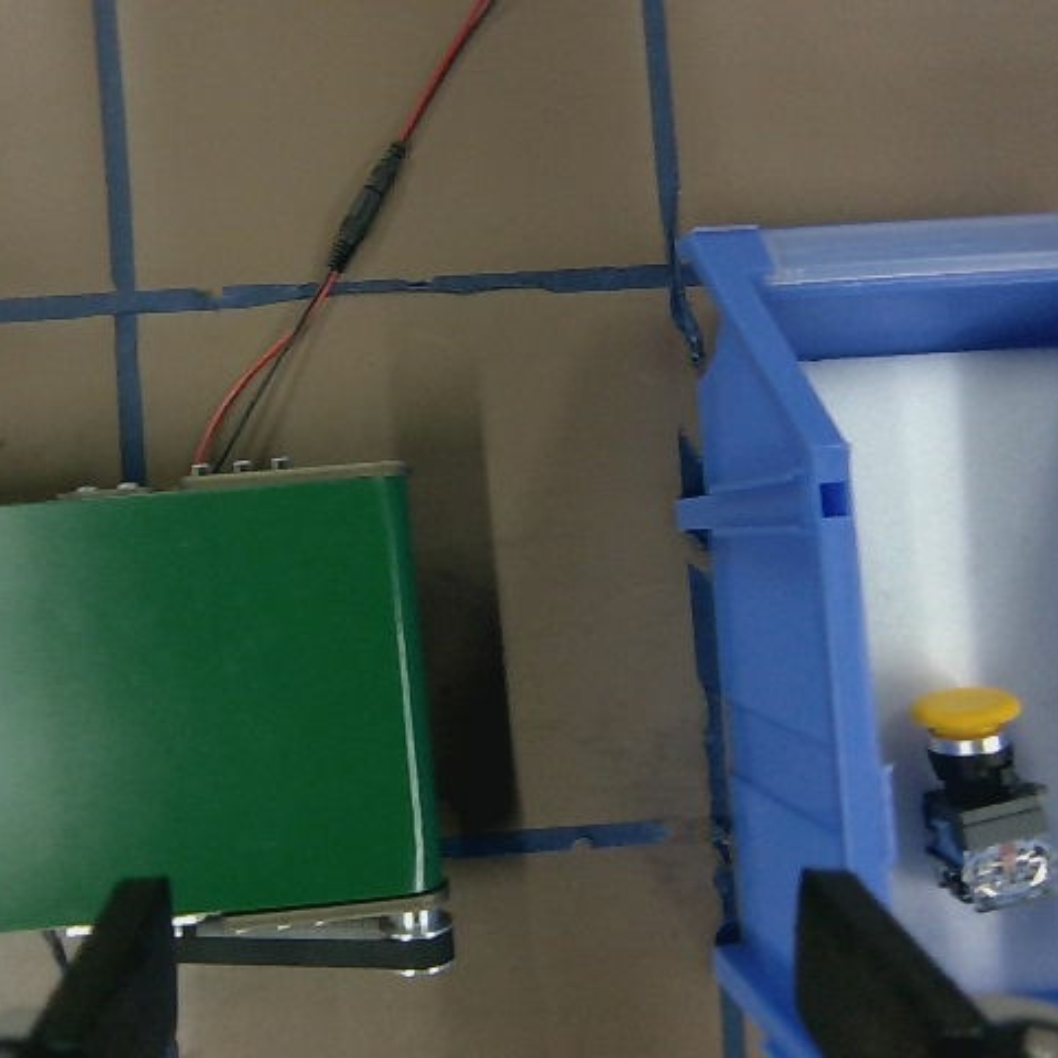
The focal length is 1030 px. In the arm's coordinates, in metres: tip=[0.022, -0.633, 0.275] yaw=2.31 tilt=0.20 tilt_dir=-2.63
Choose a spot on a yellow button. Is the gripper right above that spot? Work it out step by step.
Yellow button: pixel (959, 715)
Spot straight below the gripper: (413, 742)
Offset right in the picture ≈ 0.205 m
Offset up in the picture ≈ 0.004 m
Picture right, in the arm's axes = (cos(yaw), sin(yaw)) = (cos(2.31), sin(2.31)) = (-0.674, 0.739)
Picture up, in the arm's axes = (-sin(yaw), cos(yaw)) = (-0.739, -0.674)
Move = offset right × picture right + offset up × picture up = 0.205 × (-0.674, 0.739) + 0.004 × (-0.739, -0.674) = (-0.141, 0.149) m
Goal = tip + move = (0.022, -0.633) + (-0.141, 0.149) = (-0.119, -0.484) m
Distance to move = √((-0.141)² + 0.149²) = 0.205 m
Lined up (within 0.02 m)? 0.205 ≥ 0.02, so no
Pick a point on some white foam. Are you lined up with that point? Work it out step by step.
White foam: pixel (975, 446)
Spot straight below the gripper: (413, 742)
Offset right in the picture ≈ 0.233 m
Offset up in the picture ≈ 0.110 m
Picture right, in the arm's axes = (cos(yaw), sin(yaw)) = (cos(2.31), sin(2.31)) = (-0.674, 0.739)
Picture up, in the arm's axes = (-sin(yaw), cos(yaw)) = (-0.739, -0.674)
Move = offset right × picture right + offset up × picture up = 0.233 × (-0.674, 0.739) + 0.110 × (-0.739, -0.674) = (-0.238, 0.098) m
Goal = tip + move = (0.022, -0.633) + (-0.238, 0.098) = (-0.216, -0.535) m
Distance to move = √((-0.238)² + 0.098²) = 0.257 m
Lined up (within 0.02 m)? 0.257 ≥ 0.02, so no
